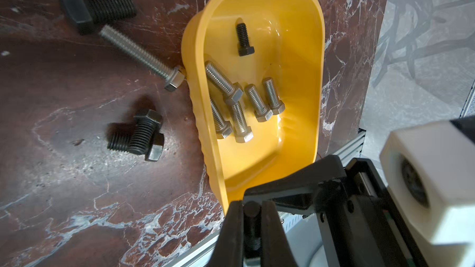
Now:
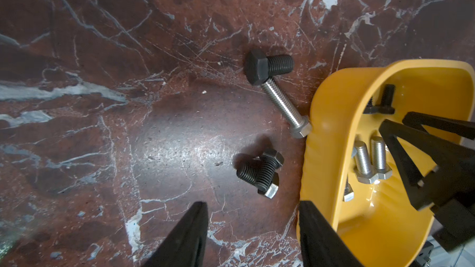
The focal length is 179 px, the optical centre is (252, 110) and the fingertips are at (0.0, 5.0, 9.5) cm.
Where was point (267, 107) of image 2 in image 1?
[125, 63]
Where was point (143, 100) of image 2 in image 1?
out of view
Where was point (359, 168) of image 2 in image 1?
[256, 109]
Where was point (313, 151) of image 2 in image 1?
[194, 101]
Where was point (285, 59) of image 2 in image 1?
out of view
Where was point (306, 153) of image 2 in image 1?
[193, 107]
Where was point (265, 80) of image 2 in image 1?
[98, 28]
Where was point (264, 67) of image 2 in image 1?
[78, 6]
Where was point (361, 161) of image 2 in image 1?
[255, 102]
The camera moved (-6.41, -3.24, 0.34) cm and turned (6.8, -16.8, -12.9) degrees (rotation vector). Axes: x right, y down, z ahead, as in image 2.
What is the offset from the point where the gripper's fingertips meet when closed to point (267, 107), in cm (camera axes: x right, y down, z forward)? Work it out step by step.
Same point in image 1: (125, 63)
Lens distortion: small
Corrected for the turn = (125, 63) rotated by (-6.8, 16.8, 12.9) degrees = (203, 72)
Shift in x = 203 − 267 = -64 px
Pixels from centre = 203 − 252 = -49 px
Depth = (focal length × move right − pixels from centre × move ahead) ÷ shift = (179 × (-6.41) − (-49) × 0.34) ÷ (-64) = (-1147.39 − (-16.66)) ÷ (-64) = -1130.73 ÷ (-64) = 17.7 cm
Right of the camera = (x − centre x) × depth ÷ focal length = (267 − 252) × 17.7 ÷ 179 = 1.5 cm
Down from the camera = (y − centre y) × depth ÷ focal length = (107 − 110) × 17.7 ÷ 179 = -0.3 cm
From the fingertips = (right, down, depth) − fingertips = (1.5, -0.3, 17.7) − (0.0, 5.0, 9.5) = (1.5, -5.3, 8.2) cm
Is that point where the fingertips would close? no
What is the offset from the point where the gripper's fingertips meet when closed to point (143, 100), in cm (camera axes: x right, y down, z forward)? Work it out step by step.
Same point in image 1: out of view, so can't triangulate
Estimated depth ≈ 13.5 cm
Right of the camera = (x − centre x) × depth ÷ focal length = (143 − 252) × 13.5 ÷ 179 = -8.2 cm
Down from the camera = (y − centre y) × depth ÷ focal length = (100 − 110) × 13.5 ÷ 179 = -0.8 cm
From the fingertips = (right, down, depth) − fingertips = (-8.2, -0.8, 13.5) − (0.0, 5.0, 9.5) = (-8.2, -5.8, 4.0) cm
Is that point where the fingertips would close? no
